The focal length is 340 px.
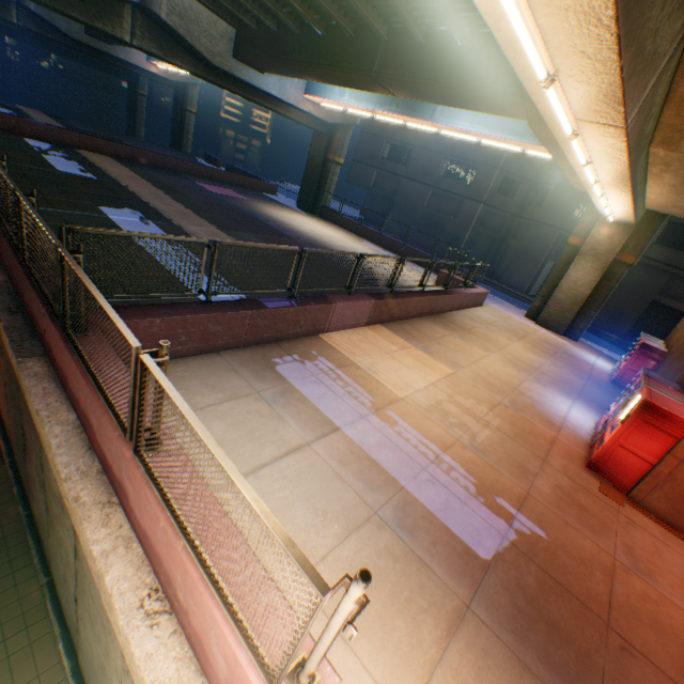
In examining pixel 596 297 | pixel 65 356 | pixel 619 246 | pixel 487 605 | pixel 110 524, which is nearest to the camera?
pixel 110 524

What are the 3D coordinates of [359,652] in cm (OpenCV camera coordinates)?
(18, 313, 345)

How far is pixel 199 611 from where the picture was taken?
280 cm

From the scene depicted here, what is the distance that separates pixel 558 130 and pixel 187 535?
9.41m

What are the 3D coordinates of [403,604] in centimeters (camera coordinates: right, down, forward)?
(72, 306, 398)

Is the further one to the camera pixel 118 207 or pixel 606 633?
pixel 118 207

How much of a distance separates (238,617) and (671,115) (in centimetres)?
1104

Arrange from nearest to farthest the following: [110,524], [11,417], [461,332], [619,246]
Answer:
[110,524] < [11,417] < [461,332] < [619,246]

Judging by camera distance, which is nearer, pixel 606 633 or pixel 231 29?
pixel 606 633

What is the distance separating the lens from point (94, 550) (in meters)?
3.44

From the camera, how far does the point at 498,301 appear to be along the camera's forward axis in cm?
2231

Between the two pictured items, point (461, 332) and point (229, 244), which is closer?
point (229, 244)

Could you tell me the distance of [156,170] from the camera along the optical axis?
24.7 meters

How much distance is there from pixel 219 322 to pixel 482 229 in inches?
1254

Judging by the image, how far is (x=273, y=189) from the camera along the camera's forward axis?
33.8m

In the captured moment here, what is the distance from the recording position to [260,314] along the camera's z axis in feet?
24.9

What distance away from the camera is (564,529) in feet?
19.4

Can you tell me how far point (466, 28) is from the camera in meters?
10.9

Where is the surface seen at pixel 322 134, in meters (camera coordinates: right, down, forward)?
(-1.62, -17.08, 28.09)

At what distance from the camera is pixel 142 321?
5.74 metres

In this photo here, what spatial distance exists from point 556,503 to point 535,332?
13.6 meters

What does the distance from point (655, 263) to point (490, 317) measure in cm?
1687

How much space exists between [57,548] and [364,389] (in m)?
6.98
